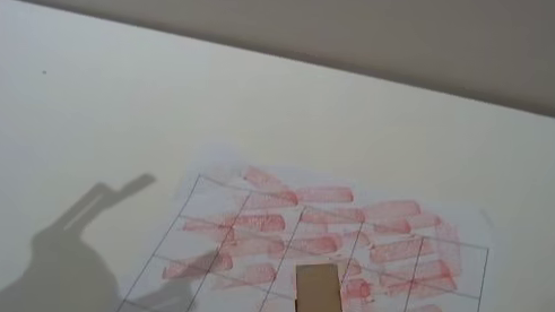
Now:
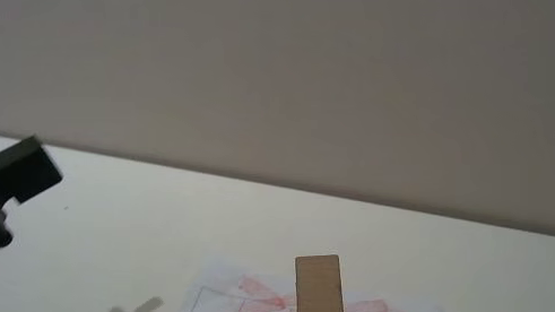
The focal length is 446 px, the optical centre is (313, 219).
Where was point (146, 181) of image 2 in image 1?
[140, 44]
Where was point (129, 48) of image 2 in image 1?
out of view
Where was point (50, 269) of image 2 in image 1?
[27, 137]
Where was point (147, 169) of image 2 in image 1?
[141, 30]
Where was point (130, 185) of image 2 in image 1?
[121, 48]
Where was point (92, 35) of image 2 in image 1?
out of view
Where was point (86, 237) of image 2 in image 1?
[69, 104]
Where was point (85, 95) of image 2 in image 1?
out of view
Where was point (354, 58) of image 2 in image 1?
out of view
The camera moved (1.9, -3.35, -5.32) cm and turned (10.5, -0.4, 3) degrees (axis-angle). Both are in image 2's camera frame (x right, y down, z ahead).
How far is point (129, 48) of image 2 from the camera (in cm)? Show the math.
In image 1: out of view, so can't triangulate
Estimated depth ≈ 44.4 cm
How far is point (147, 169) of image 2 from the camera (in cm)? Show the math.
In image 1: (141, 30)
Lens distortion: small
Without the rotation = (141, 30) rotated by (-10.5, 0.4, -3) degrees = (147, 129)
Shift in y = 129 - 169 = -40 px
Pixels from centre = 129 - 219 = -90 px
Depth = (focal length * move down - pixels from centre * move ahead) / shift = (446 * (-3.35) - (-90) * (-5.32)) / (-40) = (-1494.1 - 478.8) / (-40) = -1972.9 / (-40) = 49.3 cm
